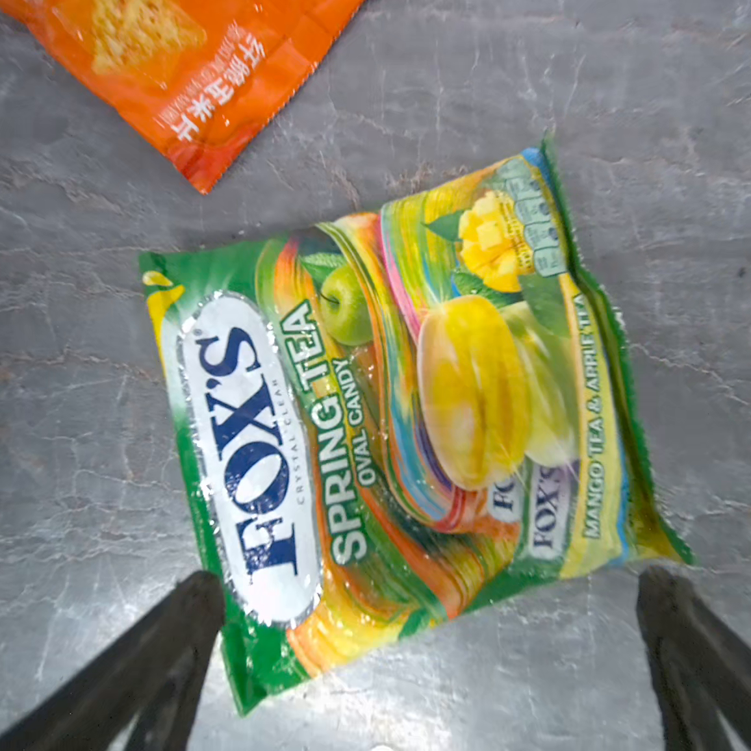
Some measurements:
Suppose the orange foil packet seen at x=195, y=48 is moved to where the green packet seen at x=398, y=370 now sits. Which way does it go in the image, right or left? right
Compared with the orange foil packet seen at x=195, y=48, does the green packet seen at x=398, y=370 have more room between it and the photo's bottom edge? no
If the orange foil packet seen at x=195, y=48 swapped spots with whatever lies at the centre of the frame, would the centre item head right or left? left
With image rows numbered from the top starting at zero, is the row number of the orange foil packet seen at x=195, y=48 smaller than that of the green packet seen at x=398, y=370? yes
